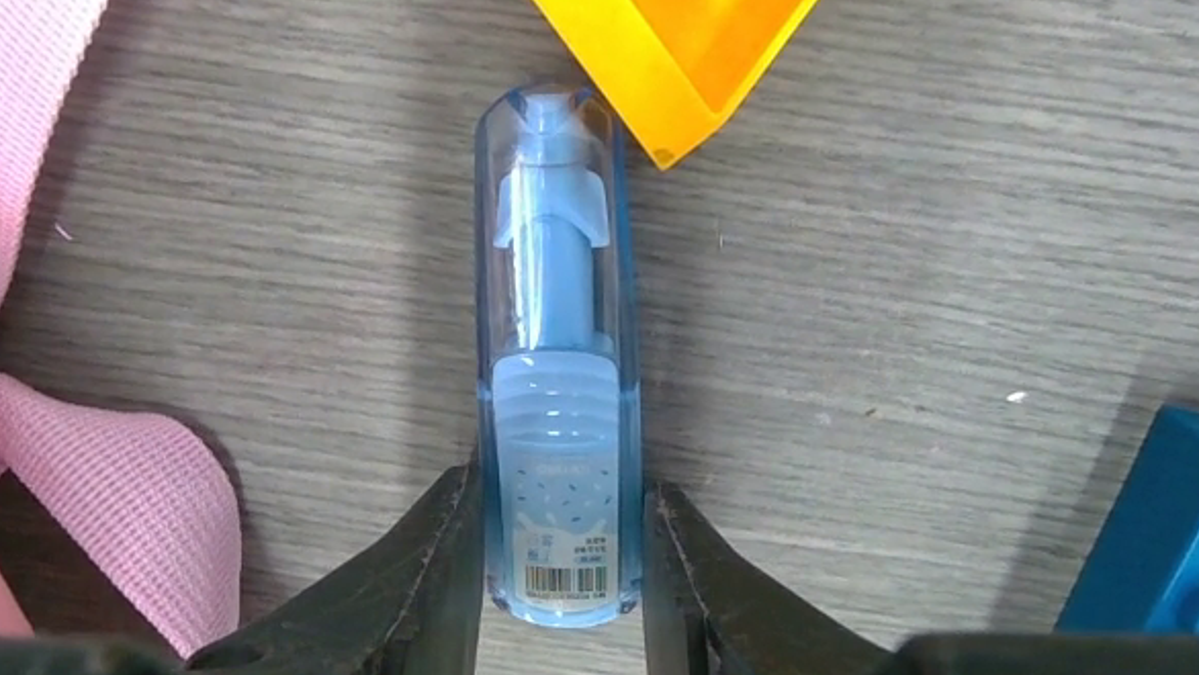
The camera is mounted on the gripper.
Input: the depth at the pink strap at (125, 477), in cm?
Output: approximately 14.2cm
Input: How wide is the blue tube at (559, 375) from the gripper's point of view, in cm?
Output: approximately 2.3cm
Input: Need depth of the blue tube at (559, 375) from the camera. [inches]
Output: approximately 5.1in
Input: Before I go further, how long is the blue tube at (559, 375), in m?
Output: approximately 0.081m
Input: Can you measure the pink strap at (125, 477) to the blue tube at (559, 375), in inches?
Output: approximately 2.9in
